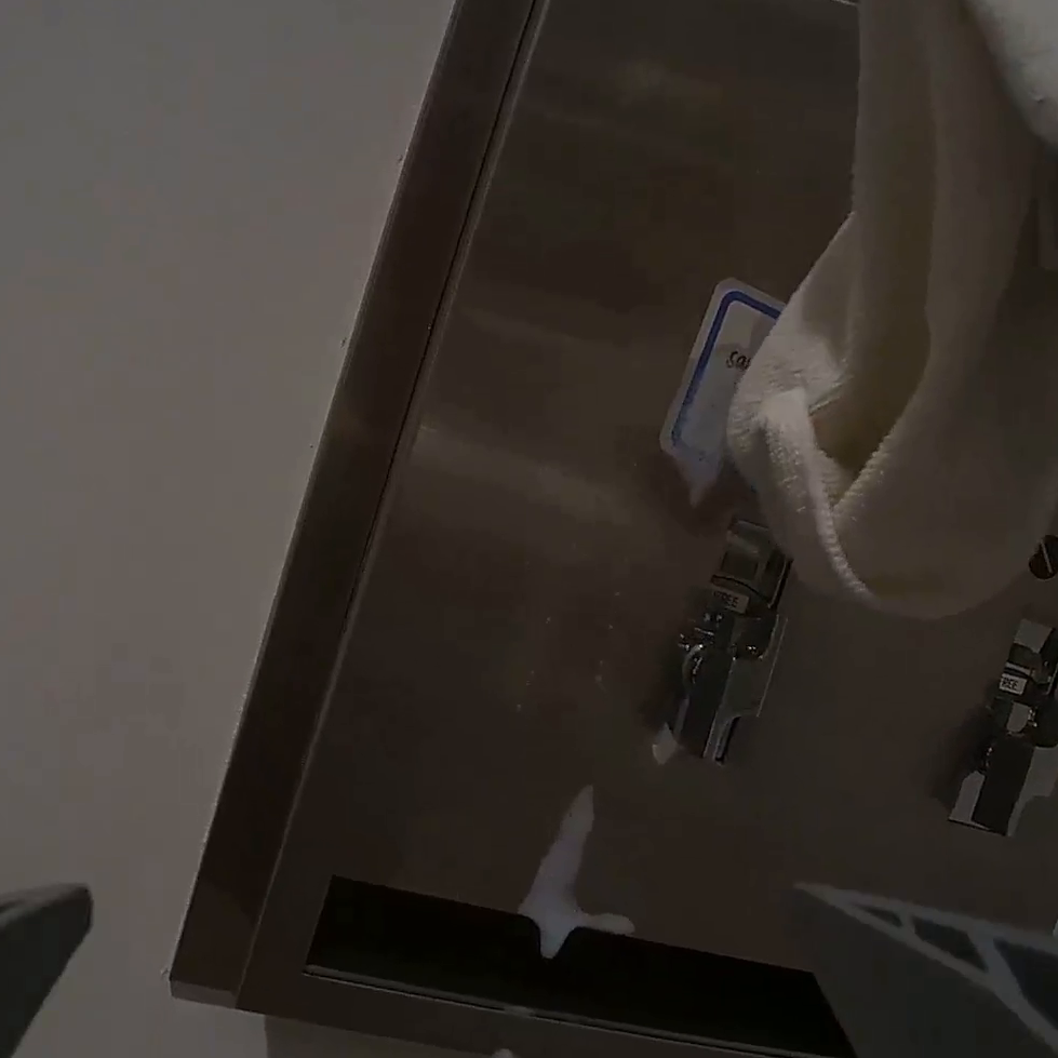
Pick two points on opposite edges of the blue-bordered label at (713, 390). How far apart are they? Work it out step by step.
Real span ~ 6.4 cm
Opposite edges: (681, 476), (752, 287)
Apparent span = sqrt((752 - 681)**2 + (476 - 287)**2) = 202 px
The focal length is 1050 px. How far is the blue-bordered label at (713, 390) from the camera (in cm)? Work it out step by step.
Distance from the camera = focal length * real span / apparent span = 1050 * 6.4 / 202 = 33.3 cm
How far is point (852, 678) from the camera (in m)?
0.36
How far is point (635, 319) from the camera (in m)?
0.32
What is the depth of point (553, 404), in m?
0.32
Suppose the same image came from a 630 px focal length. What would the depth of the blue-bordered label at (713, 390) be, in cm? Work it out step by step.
Distance from the camera = focal length * real span / apparent span = 630 * 6.4 / 202 = 20.0 cm
